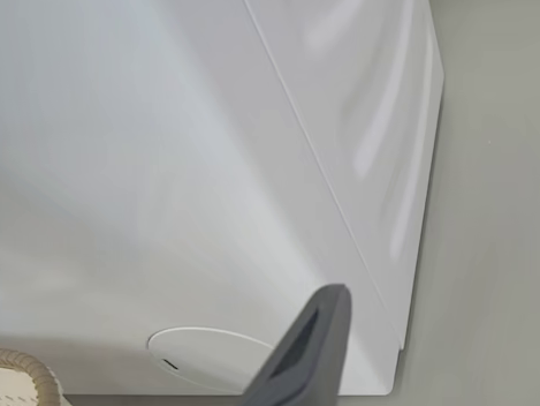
1. Is the point near 207,359 more distant from the camera than 30 centimeters? Yes or no?
yes
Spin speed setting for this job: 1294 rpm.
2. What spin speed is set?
The spin speed is set to 1294 rpm.
3. At what distance from the camera does point 510,326 appear?
approx. 42.0 centimeters
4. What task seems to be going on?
The gripper is near the white cabinet, but the exact task isn't clear from this view.
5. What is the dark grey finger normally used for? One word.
Gripping
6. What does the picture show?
A dark grey gripper finger is in front of a smooth white appliance-like cabinet with a rounded cover near its bottom, standing on a grey floor, with a woven rim at the lower left.
